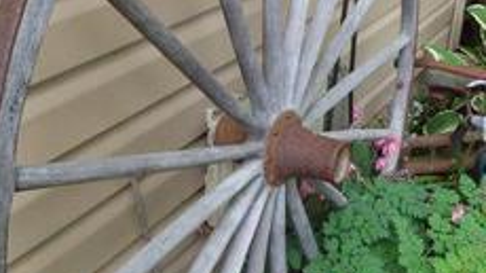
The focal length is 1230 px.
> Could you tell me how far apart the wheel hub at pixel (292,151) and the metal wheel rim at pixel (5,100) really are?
57.8 centimetres.
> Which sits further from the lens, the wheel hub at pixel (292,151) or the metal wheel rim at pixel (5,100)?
The wheel hub.
